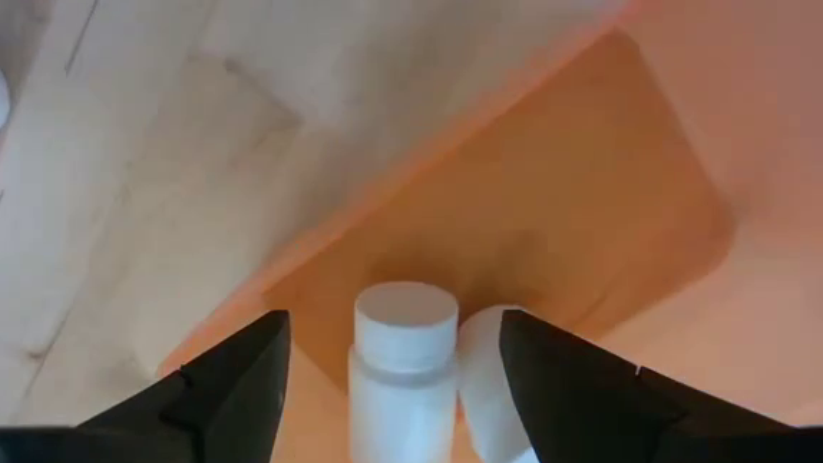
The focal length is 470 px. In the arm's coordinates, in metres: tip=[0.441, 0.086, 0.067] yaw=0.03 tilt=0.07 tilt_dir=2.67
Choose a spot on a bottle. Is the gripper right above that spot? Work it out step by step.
Bottle: at (400, 356)
Spot straight below the gripper: (398, 242)
Offset right in the picture ≈ 0.000 m
Offset up in the picture ≈ -0.024 m
Picture right, in the arm's axes = (cos(yaw), sin(yaw)) = (cos(0.03), sin(0.03)) = (1.000, 0.030)
Picture up, in the arm's axes = (-sin(yaw), cos(yaw)) = (-0.030, 1.000)
Move = offset right × picture right + offset up × picture up = 0.000 × (1.000, 0.030) + (-0.024) × (-0.030, 1.000) = (0.001, -0.024) m
Target = tip + move = (0.441, 0.086) + (0.001, -0.024) = (0.442, 0.062) m
Length of the move = √(0.001² + (-0.024)²) = 0.024 m
Lined up (within 0.02 m)? 0.024 ≥ 0.02, so no
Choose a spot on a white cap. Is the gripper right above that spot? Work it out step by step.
White cap: at (407, 310)
Spot straight below the gripper: (398, 242)
Offset right in the picture ≈ 0.003 m
Offset up in the picture ≈ -0.013 m
Picture right, in the arm's axes = (cos(yaw), sin(yaw)) = (cos(0.03), sin(0.03)) = (1.000, 0.030)
Picture up, in the arm's axes = (-sin(yaw), cos(yaw)) = (-0.030, 1.000)
Move = offset right × picture right + offset up × picture up = 0.003 × (1.000, 0.030) + (-0.013) × (-0.030, 1.000) = (0.003, -0.013) m
Target = tip + move = (0.441, 0.086) + (0.003, -0.013) = (0.444, 0.073) m
Length of the move = √(0.003² + (-0.013)²) = 0.013 m
Lined up (within 0.02 m)? 0.013 < 0.02, so yes
